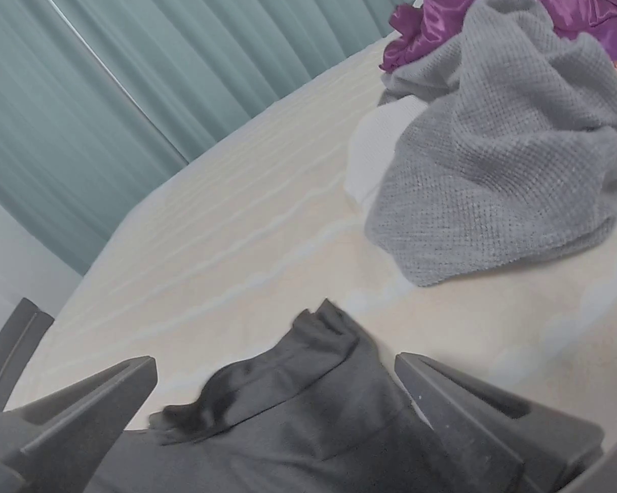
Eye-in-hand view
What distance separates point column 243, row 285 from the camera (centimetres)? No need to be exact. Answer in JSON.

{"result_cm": 24}

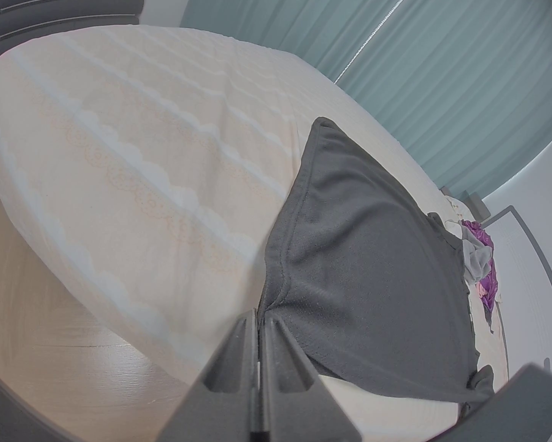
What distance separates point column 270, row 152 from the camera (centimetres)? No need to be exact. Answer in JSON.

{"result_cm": 22}

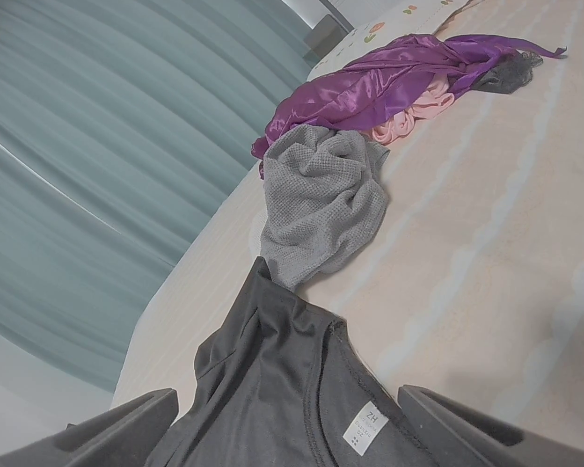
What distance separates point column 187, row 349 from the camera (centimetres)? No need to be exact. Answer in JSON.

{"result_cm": 41}

